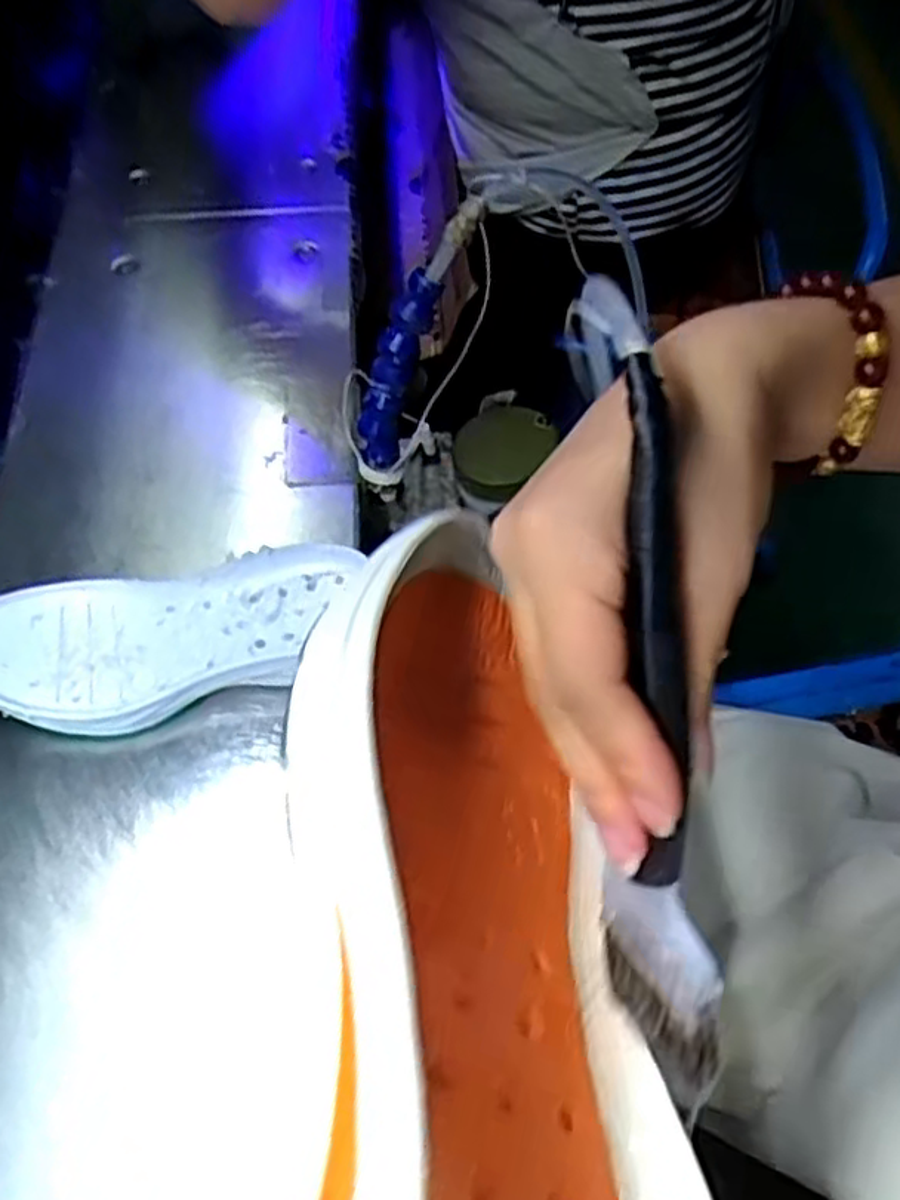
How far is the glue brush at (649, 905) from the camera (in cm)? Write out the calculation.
Edges: (606, 277), (681, 1111)
Physical size across the line of sight ≈ 19.6 cm
Apparent size = √((681 − 606)² + (1111 − 277)²) = 837 px
Focal length ≈ 910 px
Distance = focal length × physical size / apparent size = 910 × 19.6 / 837 = 21.3 cm
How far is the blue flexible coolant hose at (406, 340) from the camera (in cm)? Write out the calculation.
Edges: (468, 195), (368, 481)
Physical size across the line of sight ≈ 16.2 cm
Apparent size = √((468 − 368)² + (481 − 195)²) = 303 px
Distance = focal length × physical size / apparent size = 910 × 16.2 / 303 = 48.7 cm
